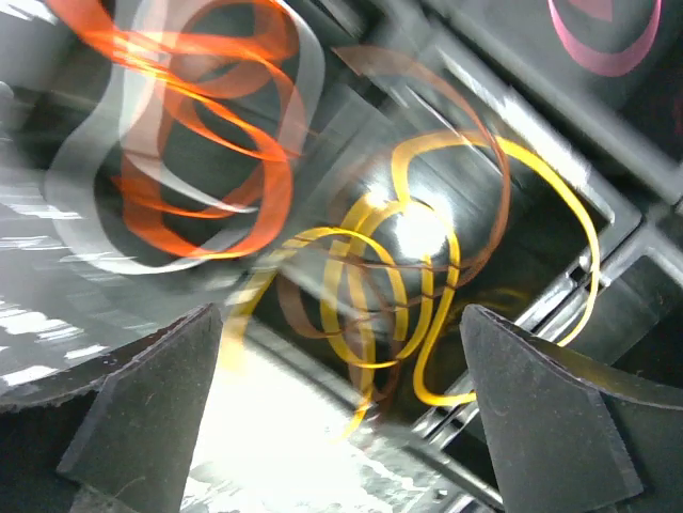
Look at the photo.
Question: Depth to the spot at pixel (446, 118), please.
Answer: 17.7cm

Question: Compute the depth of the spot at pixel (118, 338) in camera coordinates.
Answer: 28.4cm

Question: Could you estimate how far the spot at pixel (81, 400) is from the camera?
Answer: 7.1cm

